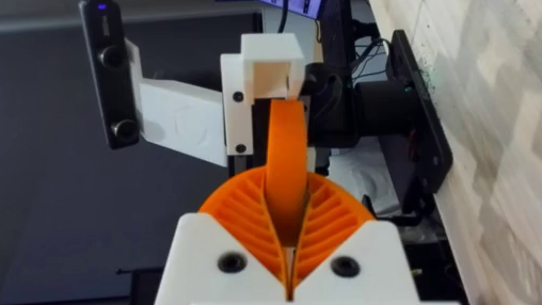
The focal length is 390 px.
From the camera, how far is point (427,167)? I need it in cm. ~41.8 cm
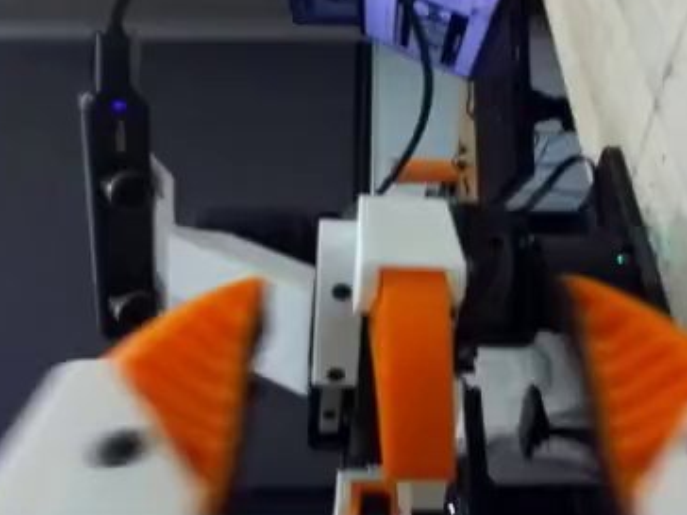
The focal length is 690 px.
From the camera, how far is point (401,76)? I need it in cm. ~396.4 cm
